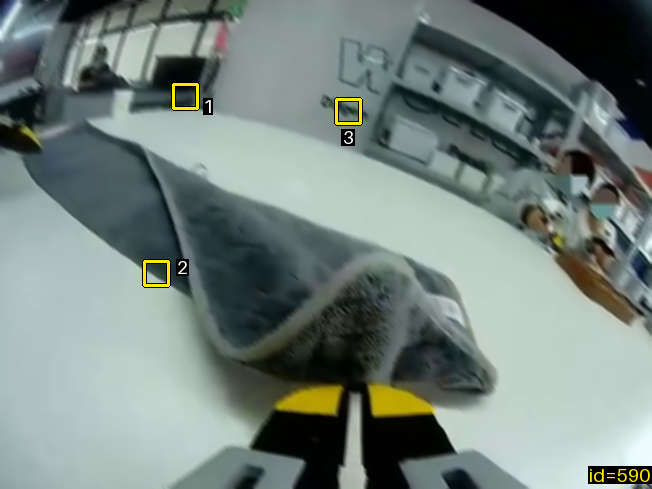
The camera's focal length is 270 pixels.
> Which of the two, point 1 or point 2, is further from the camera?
point 1
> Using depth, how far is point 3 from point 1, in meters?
1.64 m
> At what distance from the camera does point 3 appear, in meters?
2.39 m
